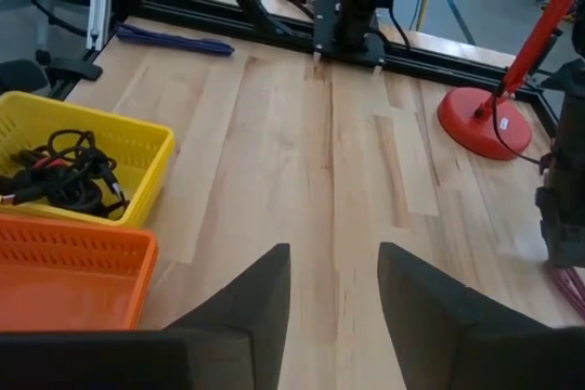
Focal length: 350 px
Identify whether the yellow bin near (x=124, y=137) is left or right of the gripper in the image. left
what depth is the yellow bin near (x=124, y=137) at 33.5 cm
